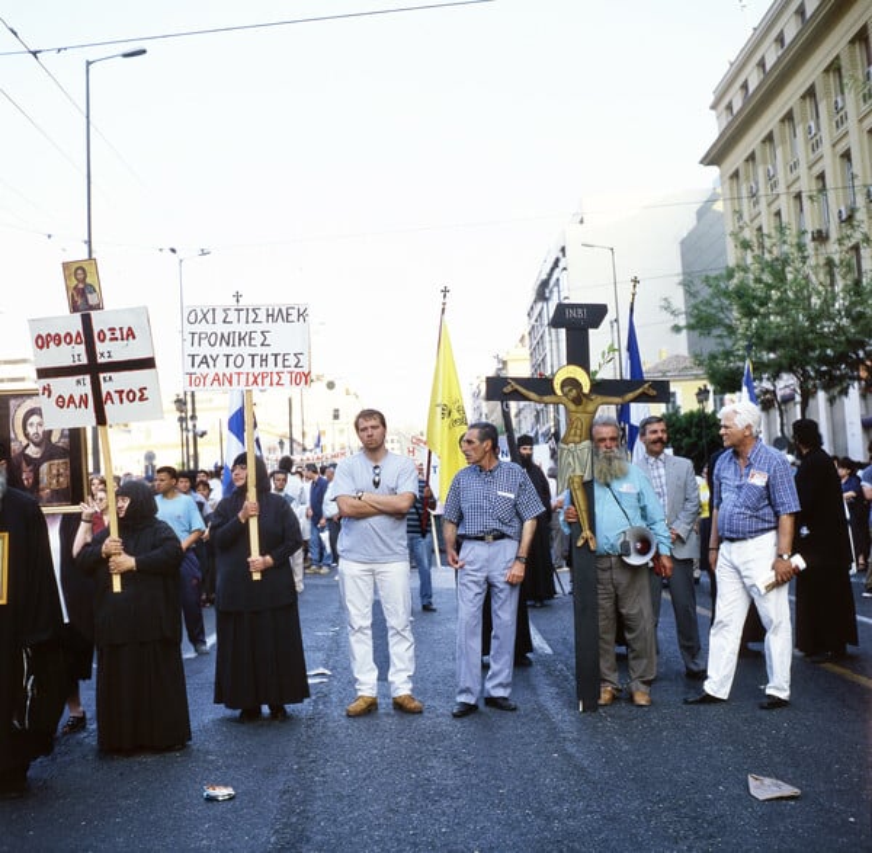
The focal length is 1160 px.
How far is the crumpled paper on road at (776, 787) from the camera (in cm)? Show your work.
Opposite edges: (747, 784), (801, 795)
Actual size ≈ 25.5 cm
Apparent size = √((801 − 747)² + (795 − 784)²) = 55 px
Depth = focal length × actual size ÷ apparent size = 1160 × 25.5 ÷ 55 = 537.8 cm
